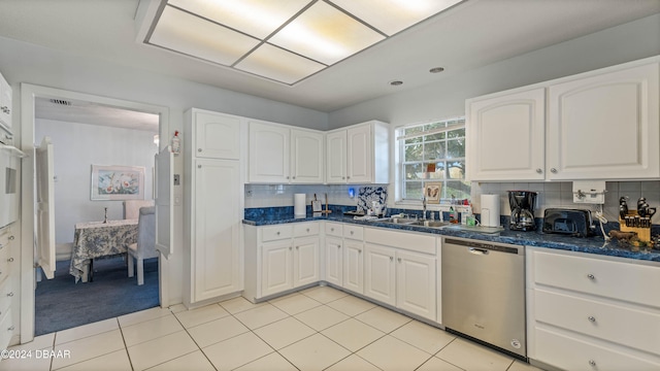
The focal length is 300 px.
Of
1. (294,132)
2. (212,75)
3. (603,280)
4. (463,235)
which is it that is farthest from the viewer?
(294,132)

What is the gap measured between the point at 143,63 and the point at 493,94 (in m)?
3.29

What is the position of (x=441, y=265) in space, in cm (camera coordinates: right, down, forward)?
(98, 70, 261)

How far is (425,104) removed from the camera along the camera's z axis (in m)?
3.47

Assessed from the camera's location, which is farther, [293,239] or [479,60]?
[293,239]

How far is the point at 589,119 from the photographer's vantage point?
2.10 metres

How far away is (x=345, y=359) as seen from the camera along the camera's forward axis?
2.21 meters

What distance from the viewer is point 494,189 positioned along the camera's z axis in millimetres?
2885

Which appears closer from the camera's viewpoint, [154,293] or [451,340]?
[451,340]

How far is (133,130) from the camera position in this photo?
6066 mm

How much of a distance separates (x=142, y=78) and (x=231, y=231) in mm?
1859

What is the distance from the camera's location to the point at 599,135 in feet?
6.77

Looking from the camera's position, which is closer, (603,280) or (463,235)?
(603,280)

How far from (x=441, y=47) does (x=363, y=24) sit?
0.90 m

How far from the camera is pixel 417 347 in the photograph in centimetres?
236

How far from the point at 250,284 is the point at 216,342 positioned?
0.92 meters

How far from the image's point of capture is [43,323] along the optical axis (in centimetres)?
281

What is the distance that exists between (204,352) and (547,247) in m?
2.63

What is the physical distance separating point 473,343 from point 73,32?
13.3 feet

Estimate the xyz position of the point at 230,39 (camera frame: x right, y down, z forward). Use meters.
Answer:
(-0.76, -1.11, 2.26)

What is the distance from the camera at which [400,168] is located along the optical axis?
150 inches

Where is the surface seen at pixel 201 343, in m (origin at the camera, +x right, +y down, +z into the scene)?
(-1.06, 1.30, 2.44)

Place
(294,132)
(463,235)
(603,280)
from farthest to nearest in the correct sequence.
(294,132) → (463,235) → (603,280)
